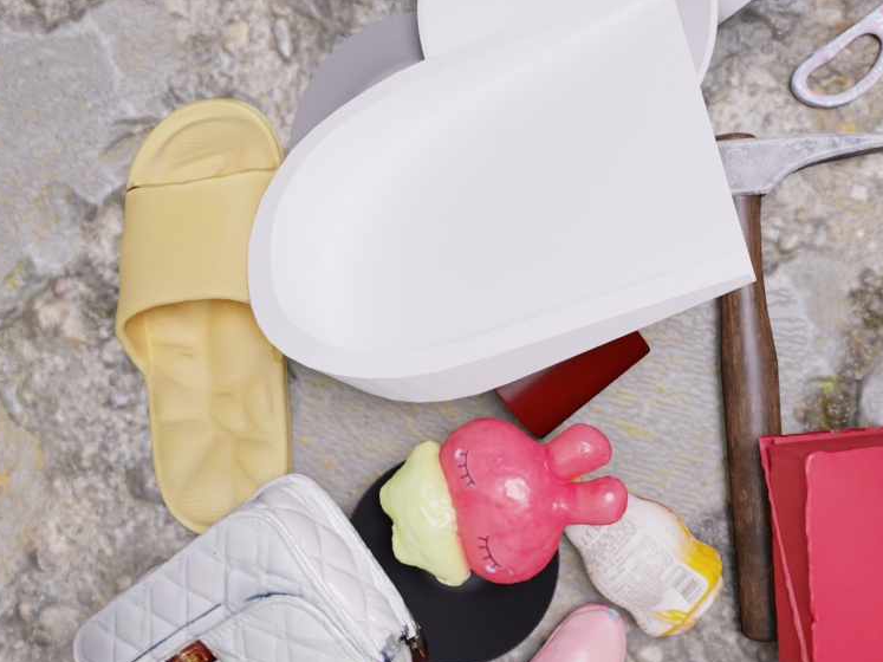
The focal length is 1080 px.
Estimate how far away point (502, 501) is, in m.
0.568
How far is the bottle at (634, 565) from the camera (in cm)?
63.2
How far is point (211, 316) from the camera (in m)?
0.598
